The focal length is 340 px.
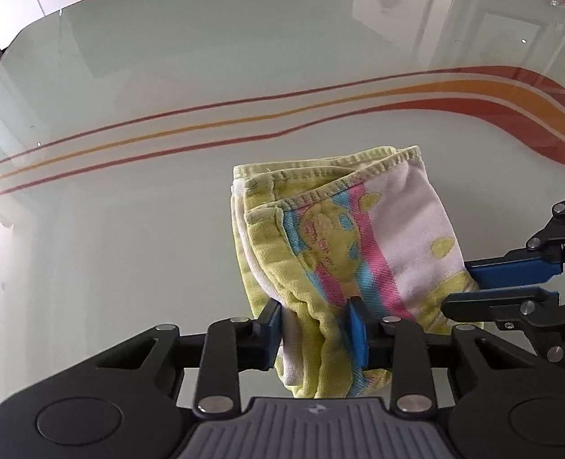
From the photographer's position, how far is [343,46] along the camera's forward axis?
301mm

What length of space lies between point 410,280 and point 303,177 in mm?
70

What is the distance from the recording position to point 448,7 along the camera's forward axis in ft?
1.159

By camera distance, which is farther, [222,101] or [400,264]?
[222,101]

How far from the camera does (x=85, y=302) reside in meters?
0.201

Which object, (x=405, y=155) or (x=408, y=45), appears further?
(x=408, y=45)

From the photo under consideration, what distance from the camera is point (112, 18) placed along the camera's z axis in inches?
14.34

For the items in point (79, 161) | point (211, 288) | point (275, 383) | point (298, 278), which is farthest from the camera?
point (79, 161)

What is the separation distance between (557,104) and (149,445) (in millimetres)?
451

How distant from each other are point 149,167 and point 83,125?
4.19 inches

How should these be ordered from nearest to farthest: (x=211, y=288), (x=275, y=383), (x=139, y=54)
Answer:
1. (x=275, y=383)
2. (x=211, y=288)
3. (x=139, y=54)

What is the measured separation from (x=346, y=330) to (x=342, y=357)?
0.011 meters

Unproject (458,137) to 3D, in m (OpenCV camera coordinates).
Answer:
(0.148, -0.078, 0.246)

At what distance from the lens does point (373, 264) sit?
0.147 meters

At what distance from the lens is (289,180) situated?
15.2 centimetres

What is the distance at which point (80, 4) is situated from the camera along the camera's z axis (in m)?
0.413

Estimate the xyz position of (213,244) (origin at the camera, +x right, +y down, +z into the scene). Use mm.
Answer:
(-46, 10, 216)

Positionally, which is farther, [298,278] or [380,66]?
[380,66]

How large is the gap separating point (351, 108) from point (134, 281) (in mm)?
215

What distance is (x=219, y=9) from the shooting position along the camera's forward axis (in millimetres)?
346

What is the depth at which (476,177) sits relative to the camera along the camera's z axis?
9.00 inches

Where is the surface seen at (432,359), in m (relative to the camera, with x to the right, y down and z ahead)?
(0.042, 0.038, 0.084)
